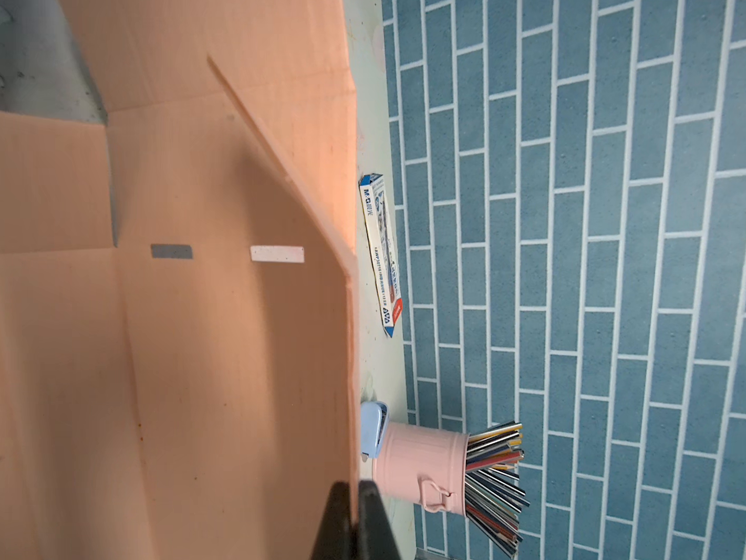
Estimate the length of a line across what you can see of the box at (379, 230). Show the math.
Physical size ≈ 19.2 cm
Endpoints: (369, 174), (396, 323)
Size in pixels = √((396 - 369)² + (323 - 174)²) = 151 px
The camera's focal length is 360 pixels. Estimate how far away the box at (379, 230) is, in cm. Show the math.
Distance from the camera = focal length · physical size / size in pixels = 360 · 19.2 / 151 = 45.8 cm
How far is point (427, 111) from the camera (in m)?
0.535
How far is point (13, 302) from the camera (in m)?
0.118
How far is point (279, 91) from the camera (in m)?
0.103
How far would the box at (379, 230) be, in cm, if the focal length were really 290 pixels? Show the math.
Distance from the camera = focal length · physical size / size in pixels = 290 · 19.2 / 151 = 36.9 cm
